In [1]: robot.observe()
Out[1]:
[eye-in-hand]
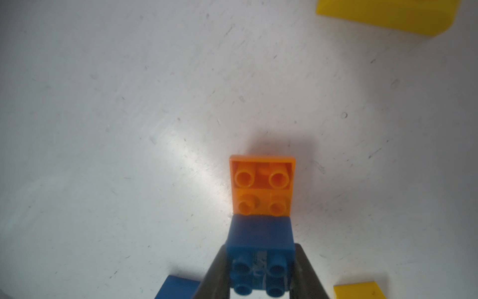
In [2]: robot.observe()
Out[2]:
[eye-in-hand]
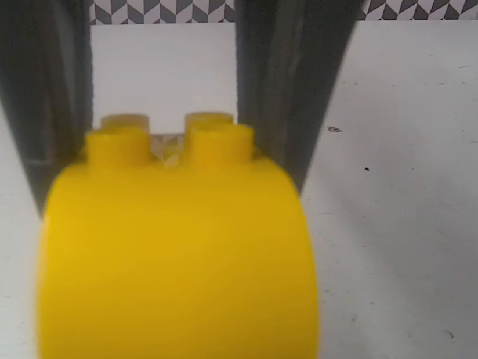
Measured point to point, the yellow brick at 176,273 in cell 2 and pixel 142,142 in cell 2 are 2.1 cm apart.
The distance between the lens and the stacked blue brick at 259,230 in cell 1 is 8.3 cm.
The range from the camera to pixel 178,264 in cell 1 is 12.6 cm.
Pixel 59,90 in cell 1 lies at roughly 10.0 cm from the camera.
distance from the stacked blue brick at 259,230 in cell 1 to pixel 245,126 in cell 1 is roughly 5.4 cm
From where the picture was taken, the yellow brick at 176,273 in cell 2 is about 5.0 cm away.
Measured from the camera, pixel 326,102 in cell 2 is 6.6 cm away.
